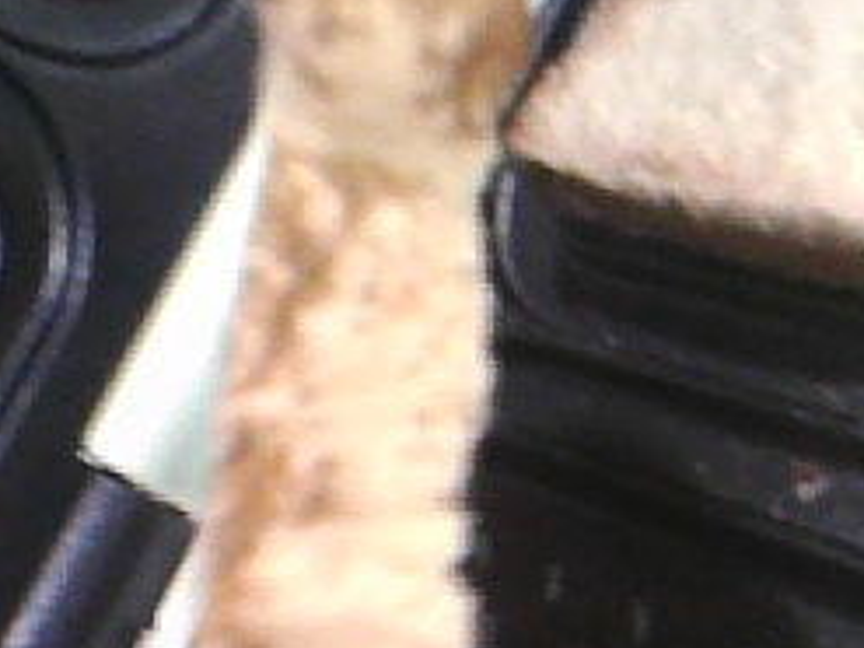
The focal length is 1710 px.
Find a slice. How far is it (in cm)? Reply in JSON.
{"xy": [313, 642], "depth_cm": 9.5}
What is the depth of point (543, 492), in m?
0.181
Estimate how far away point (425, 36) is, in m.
0.098
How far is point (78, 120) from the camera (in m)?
0.224
